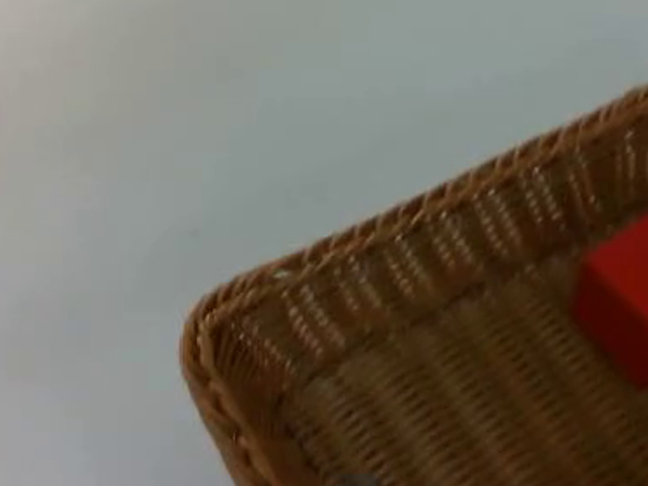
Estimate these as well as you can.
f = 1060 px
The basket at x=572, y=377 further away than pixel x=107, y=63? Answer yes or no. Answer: no
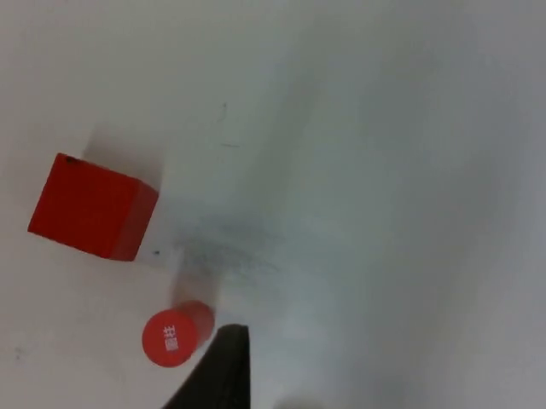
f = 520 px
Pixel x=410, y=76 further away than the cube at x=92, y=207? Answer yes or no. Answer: yes
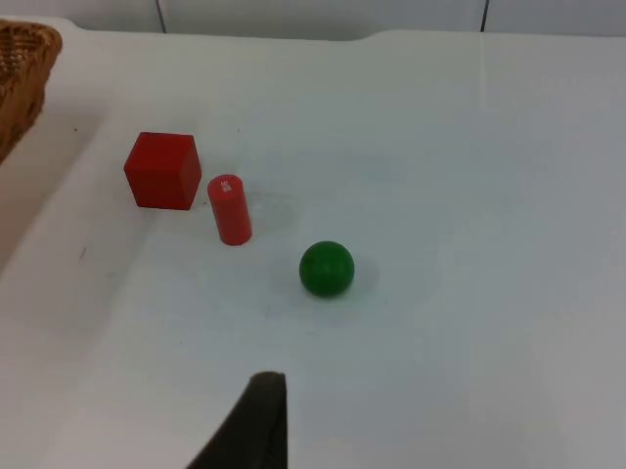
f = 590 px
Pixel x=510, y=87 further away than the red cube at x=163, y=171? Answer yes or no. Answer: yes
